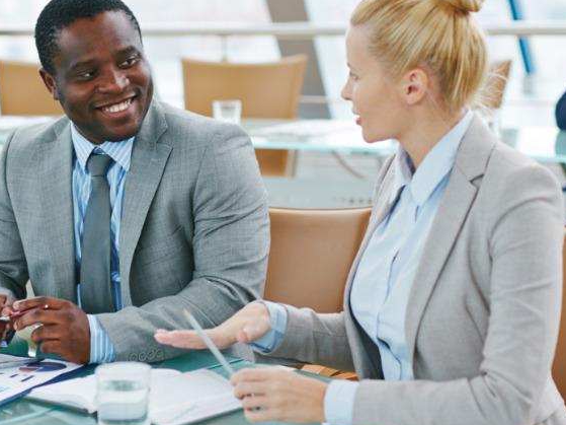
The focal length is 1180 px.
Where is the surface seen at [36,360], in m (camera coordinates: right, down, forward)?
(-0.37, 0.22, 1.76)

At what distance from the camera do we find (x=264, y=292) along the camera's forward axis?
2.29 meters

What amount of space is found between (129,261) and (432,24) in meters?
0.67

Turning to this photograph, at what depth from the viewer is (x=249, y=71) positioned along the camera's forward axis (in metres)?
4.69

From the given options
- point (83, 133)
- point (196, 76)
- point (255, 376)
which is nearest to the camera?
point (255, 376)

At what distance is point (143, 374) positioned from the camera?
142cm

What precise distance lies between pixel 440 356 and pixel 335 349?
261 millimetres

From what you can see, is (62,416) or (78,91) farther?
(78,91)

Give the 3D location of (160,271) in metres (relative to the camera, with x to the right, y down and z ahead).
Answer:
(-0.21, 0.10, 2.02)

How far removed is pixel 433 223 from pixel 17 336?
0.72 meters

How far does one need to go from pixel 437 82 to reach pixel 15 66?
3337 mm

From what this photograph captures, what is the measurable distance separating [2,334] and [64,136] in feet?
1.53

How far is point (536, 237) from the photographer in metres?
1.54

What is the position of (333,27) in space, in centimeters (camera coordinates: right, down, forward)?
(24, -86, 552)

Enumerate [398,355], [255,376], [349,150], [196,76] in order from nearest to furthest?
[255,376], [398,355], [349,150], [196,76]

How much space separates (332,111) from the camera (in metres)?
7.28

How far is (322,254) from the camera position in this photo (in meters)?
2.23

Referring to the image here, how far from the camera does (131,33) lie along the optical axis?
2.02 m

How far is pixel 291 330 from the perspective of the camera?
1814 millimetres

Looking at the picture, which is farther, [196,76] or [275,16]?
[275,16]

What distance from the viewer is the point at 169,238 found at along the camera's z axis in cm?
202

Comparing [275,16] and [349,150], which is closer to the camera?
[349,150]

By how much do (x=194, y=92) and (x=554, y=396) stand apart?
322cm
